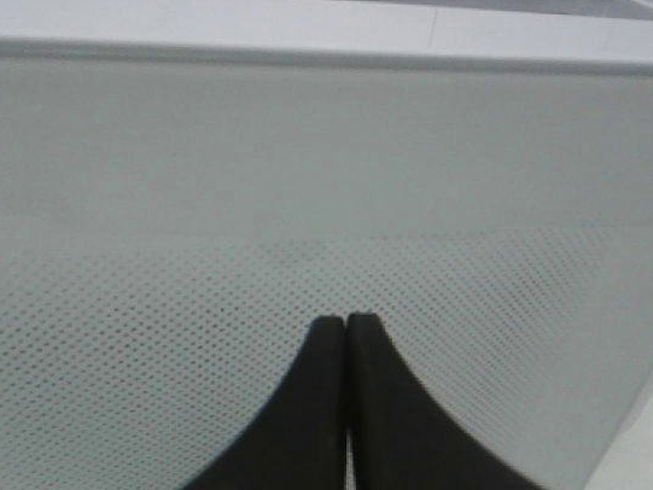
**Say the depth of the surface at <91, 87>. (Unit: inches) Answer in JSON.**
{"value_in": 4.9}

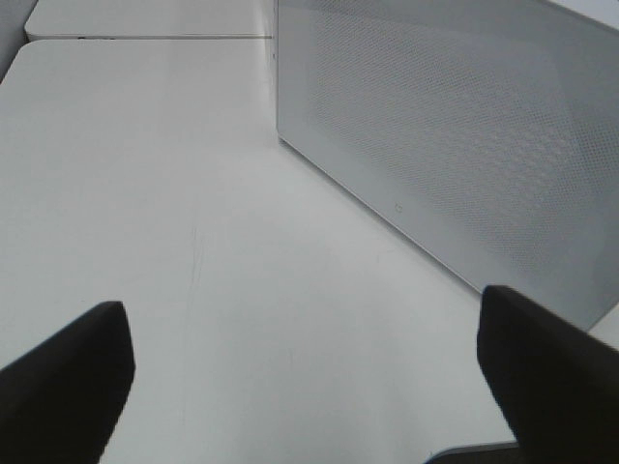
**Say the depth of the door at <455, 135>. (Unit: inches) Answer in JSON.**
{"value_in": 13.6}

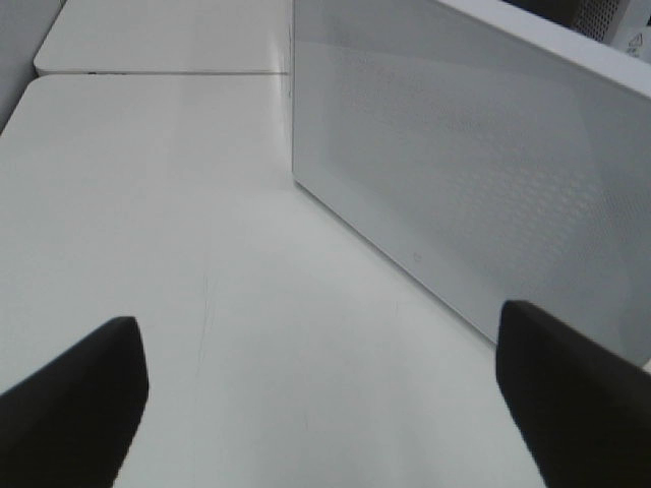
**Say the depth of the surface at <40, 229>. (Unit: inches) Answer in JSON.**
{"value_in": 20.0}

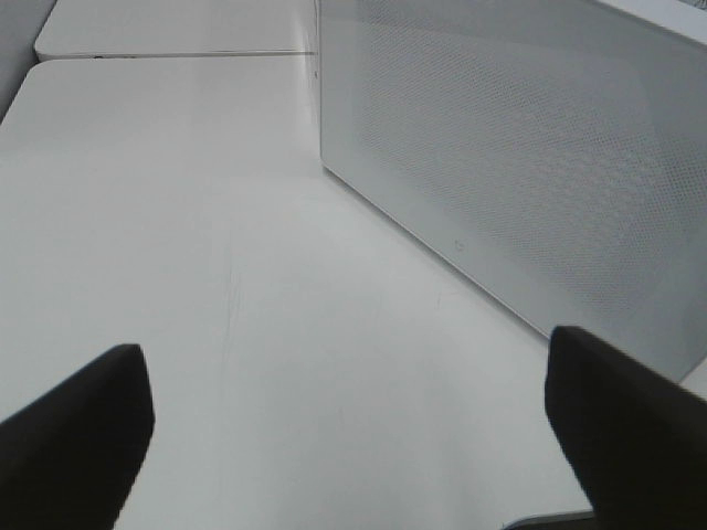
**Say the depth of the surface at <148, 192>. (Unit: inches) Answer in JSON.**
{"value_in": 21.0}

